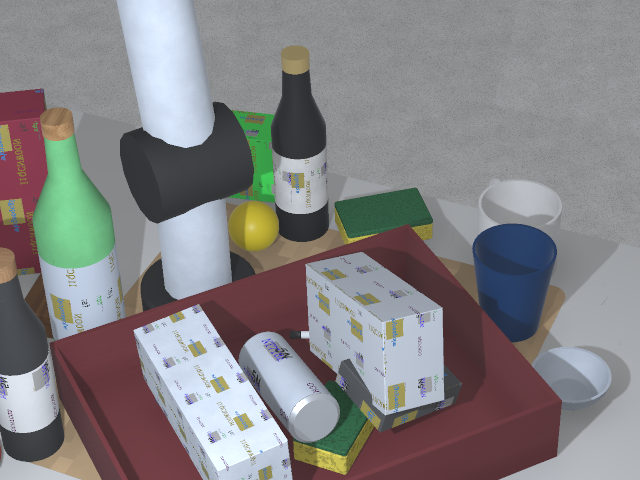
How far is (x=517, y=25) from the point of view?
367.4cm

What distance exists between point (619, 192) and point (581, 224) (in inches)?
5.20

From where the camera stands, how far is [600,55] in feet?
11.70

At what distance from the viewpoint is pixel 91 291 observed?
1569 mm

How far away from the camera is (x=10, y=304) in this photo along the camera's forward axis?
1450mm

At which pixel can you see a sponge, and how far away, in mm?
(383, 215), 1794 mm

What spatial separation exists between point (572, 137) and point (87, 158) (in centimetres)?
160.3

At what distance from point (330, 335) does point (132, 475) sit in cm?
23.6

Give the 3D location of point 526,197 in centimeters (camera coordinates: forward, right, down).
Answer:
(176.2, 22.6, -4.7)

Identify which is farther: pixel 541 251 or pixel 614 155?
pixel 614 155

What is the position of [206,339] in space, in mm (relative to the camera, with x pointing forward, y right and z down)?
(1525, -108, 94)

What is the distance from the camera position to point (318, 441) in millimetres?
1517

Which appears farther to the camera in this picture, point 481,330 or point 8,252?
point 481,330

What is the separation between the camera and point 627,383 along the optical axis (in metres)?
1.62

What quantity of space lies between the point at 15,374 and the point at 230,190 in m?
0.28

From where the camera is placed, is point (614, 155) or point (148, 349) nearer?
point (148, 349)

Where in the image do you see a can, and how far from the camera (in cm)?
(289,387), 151.1 cm

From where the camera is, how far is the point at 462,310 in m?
1.63

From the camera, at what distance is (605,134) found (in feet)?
10.93
